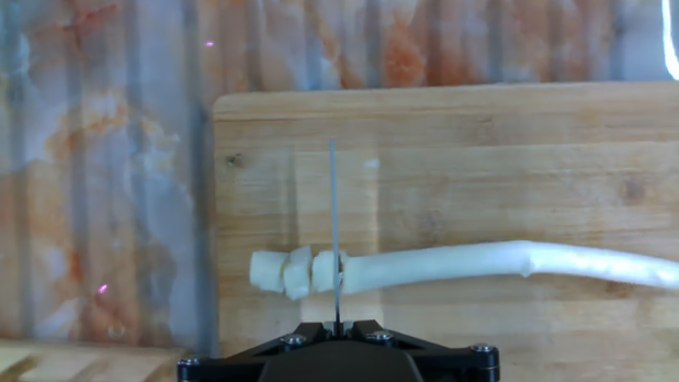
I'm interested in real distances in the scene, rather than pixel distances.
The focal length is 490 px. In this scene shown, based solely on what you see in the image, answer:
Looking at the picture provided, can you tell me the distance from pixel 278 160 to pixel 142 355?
15.7cm

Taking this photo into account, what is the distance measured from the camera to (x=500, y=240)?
12.51 inches

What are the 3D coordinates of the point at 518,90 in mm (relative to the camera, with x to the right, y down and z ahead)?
(114, -64, 316)

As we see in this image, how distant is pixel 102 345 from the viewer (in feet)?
1.108

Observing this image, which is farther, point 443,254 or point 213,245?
point 213,245

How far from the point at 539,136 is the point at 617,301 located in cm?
11.8

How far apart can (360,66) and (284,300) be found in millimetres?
162

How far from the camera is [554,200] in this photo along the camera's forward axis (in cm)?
31.7

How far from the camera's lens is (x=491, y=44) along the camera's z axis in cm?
33.2

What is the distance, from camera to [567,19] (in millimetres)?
331

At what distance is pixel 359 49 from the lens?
33.3 cm

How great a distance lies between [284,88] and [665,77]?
255 mm

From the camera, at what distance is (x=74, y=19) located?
33.4cm

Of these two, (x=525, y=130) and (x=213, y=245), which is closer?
(x=525, y=130)

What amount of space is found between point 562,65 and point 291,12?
0.184 m

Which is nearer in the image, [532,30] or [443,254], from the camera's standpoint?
[443,254]

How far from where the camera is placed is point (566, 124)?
0.316 meters

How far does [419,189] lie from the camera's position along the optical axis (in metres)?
0.318

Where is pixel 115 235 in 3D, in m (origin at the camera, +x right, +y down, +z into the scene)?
(-0.152, 0.030, 0.338)

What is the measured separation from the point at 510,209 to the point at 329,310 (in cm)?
13.4

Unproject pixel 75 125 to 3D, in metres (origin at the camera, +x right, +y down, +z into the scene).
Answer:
(-0.178, -0.044, 0.336)
